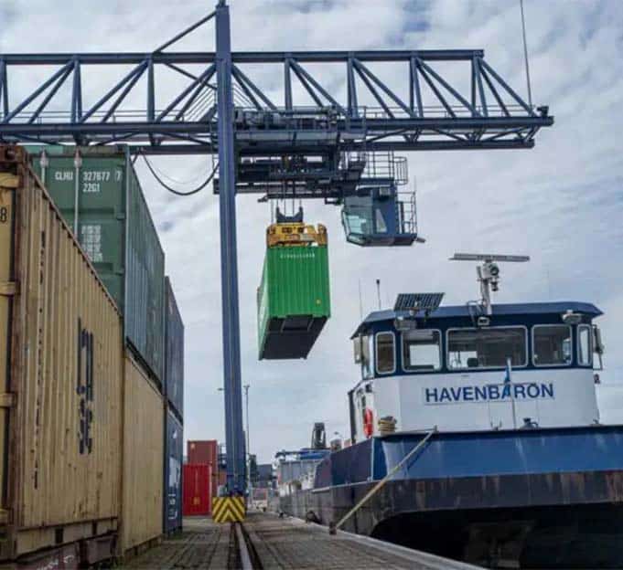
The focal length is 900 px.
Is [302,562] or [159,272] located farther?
[159,272]

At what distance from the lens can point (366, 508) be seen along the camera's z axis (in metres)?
12.5

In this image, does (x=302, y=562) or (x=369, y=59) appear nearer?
(x=302, y=562)

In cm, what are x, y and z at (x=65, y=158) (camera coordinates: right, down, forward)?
(-325, -167, 1187)

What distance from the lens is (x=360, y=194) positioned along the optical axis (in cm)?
2184

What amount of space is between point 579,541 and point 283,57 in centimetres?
1365

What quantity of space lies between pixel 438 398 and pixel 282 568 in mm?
4496

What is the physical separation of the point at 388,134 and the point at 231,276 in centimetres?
517

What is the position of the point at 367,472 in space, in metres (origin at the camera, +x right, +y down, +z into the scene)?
(0.79, 2.66, 12.69)

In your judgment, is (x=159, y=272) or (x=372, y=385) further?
(x=159, y=272)

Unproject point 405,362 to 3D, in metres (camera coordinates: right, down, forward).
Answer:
(1.39, 1.14, 13.27)

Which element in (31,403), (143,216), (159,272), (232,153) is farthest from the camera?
(232,153)

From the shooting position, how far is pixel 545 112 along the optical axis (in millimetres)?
21234

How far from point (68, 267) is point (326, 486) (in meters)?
11.3

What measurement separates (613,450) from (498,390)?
185 centimetres

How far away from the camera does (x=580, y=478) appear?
450 inches

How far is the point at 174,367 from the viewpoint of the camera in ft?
67.2

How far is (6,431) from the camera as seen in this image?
5.85 m

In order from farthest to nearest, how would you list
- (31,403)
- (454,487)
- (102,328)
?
(454,487)
(102,328)
(31,403)

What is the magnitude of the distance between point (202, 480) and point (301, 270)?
2229 cm

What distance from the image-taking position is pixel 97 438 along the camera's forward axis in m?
9.07

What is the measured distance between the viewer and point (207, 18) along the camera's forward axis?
69.7 feet

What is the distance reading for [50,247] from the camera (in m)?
6.93
